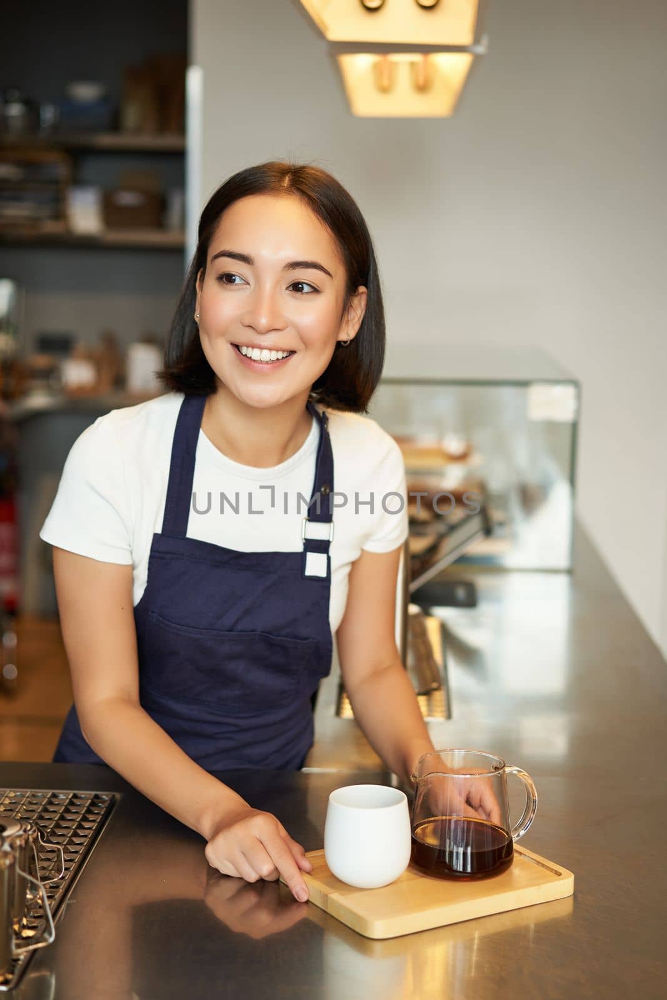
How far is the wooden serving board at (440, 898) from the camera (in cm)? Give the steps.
Endpoints: (308, 896), (573, 890)
Real size: about 22.5 cm
Size in pixels = sqrt((573 - 308)^2 + (896 - 890)^2) = 265 px
Focal length: about 1090 px
Distance from the camera = focal length * real size / size in pixels = 1090 * 22.5 / 265 = 92.5 cm
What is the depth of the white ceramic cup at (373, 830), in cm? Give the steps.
Endpoints: (367, 784), (367, 889)
Real size: about 8.8 cm
Size in pixels = 889 - 784 = 105 px
Distance from the camera = focal length * real size / size in pixels = 1090 * 8.8 / 105 = 91.4 cm
